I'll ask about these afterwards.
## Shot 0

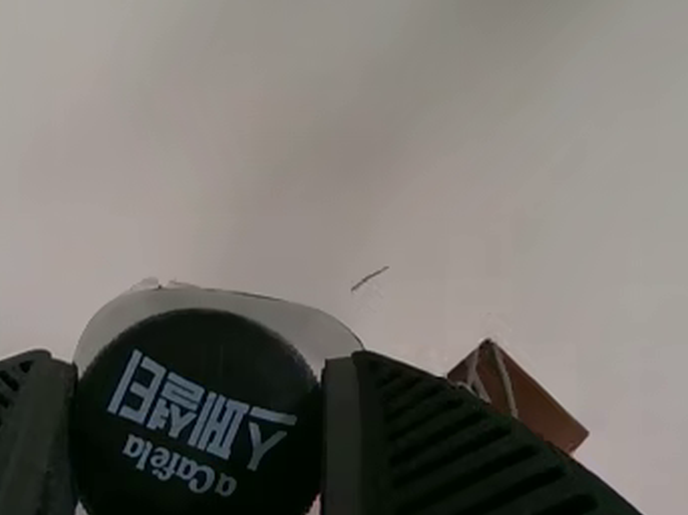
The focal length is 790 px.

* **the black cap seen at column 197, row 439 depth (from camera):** 4.4 inches.
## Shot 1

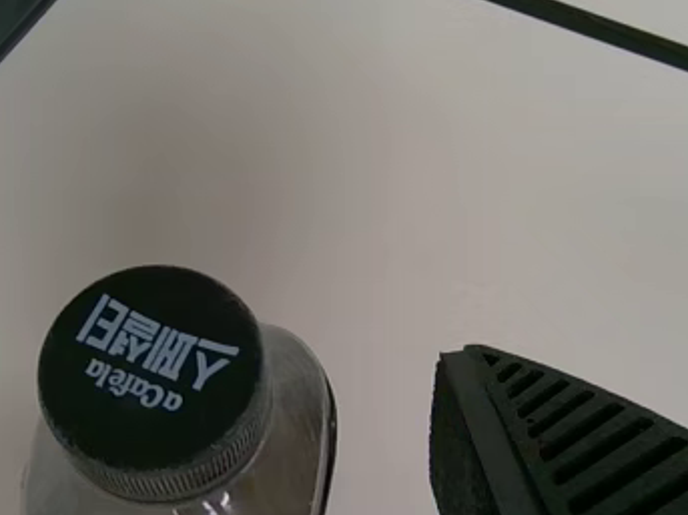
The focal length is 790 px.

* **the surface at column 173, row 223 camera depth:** 13.1 inches.
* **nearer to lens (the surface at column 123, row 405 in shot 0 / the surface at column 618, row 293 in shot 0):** The surface at column 123, row 405 in shot 0.
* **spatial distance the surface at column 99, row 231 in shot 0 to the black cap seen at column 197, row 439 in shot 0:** 11.0 inches.
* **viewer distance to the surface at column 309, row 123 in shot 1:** 14.4 inches.
